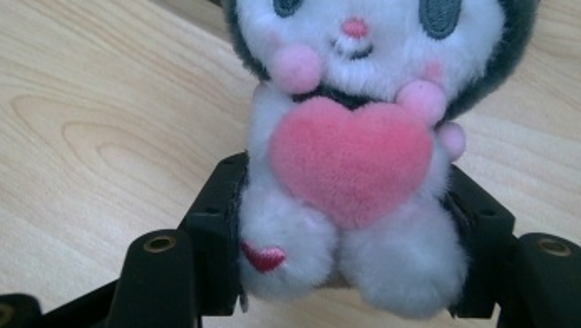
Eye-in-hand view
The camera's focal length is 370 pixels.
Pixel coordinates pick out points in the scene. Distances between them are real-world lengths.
The distance from pixel (49,49) to pixel (310,32) is 182 mm.
The distance from pixel (501,143) to pixel (139,62) is 185 mm.
The distance from pixel (7,59) to pixel (352,318) is 214 mm.
